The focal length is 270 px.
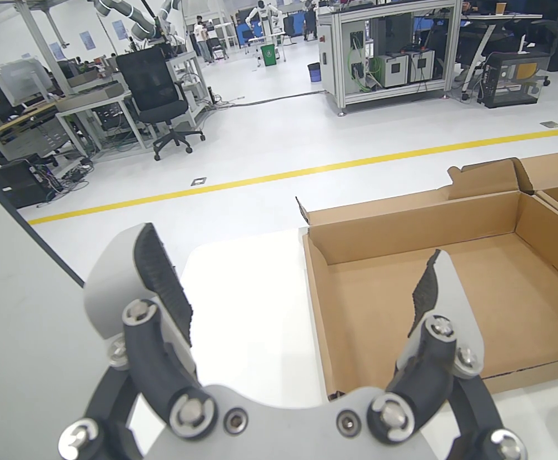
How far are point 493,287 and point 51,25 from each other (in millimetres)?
5167

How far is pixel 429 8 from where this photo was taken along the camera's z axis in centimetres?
231.8

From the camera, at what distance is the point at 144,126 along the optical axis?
3.419 metres

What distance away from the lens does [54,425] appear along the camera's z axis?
40.4 centimetres

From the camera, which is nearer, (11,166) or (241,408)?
(241,408)

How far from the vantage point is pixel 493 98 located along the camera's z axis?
7.741ft

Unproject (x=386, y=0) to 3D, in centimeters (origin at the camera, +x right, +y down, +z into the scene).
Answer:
(117.3, -252.1, 278.4)

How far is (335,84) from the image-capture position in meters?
2.763

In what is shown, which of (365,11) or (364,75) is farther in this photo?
(364,75)

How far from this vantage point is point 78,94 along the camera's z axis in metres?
3.257

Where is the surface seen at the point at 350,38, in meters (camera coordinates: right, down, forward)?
(0.695, -1.880, 2.546)

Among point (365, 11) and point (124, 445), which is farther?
point (365, 11)

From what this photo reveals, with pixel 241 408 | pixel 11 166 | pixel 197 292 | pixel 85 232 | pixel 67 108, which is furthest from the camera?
pixel 67 108

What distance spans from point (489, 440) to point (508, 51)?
12.261 ft

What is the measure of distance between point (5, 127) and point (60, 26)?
1.877m

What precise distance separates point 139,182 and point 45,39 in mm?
2788

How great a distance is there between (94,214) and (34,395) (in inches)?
88.85

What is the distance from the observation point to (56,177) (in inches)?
122.74

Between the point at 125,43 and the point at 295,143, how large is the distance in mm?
2984

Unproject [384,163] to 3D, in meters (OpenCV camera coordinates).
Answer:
(0.798, -0.508, 1.982)

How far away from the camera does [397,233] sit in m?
0.381

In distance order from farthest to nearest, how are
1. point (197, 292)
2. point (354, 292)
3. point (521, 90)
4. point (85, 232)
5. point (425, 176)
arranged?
1. point (521, 90)
2. point (85, 232)
3. point (425, 176)
4. point (197, 292)
5. point (354, 292)

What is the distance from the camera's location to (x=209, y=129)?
11.118ft
